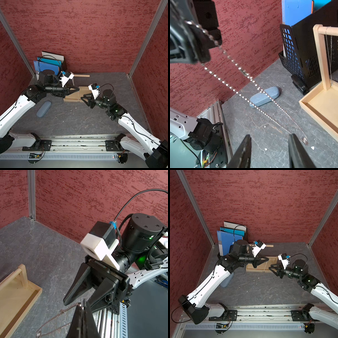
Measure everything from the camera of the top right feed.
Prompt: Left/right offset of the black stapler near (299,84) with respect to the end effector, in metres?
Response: 0.128 m to the right.

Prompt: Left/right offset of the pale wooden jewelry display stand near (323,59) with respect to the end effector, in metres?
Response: 0.172 m to the right.

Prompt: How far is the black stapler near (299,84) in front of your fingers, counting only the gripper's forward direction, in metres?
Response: 0.354 m.

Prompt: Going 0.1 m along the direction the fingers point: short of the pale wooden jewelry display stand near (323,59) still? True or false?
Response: True.

